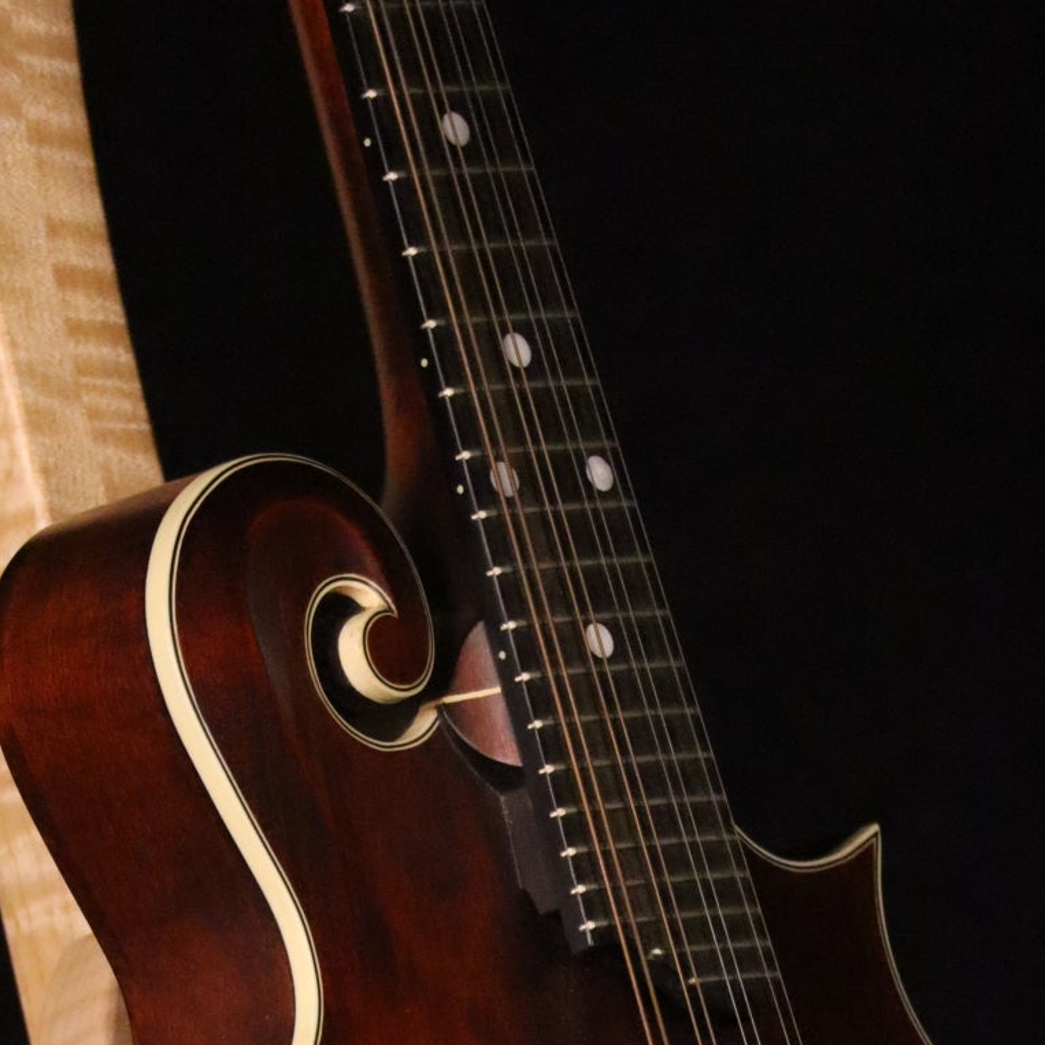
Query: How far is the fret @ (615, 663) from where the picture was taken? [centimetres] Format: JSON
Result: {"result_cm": 78.0}
